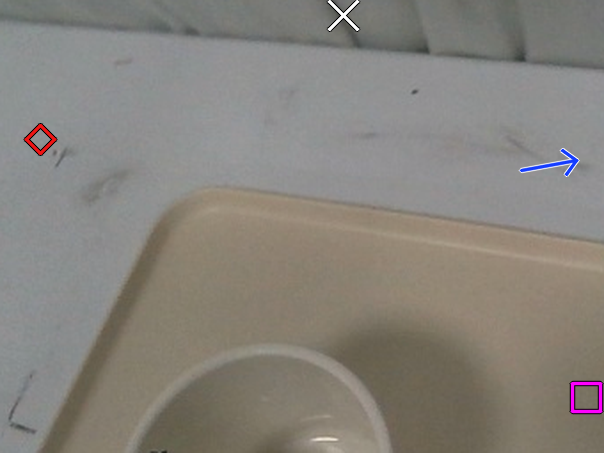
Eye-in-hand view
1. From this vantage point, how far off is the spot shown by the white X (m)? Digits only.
0.423
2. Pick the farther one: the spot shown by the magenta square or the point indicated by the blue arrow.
point indicated by the blue arrow
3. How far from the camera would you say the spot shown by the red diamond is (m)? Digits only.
0.487
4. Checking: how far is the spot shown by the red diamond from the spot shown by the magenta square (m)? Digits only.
0.376
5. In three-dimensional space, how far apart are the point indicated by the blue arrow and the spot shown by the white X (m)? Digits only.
0.159
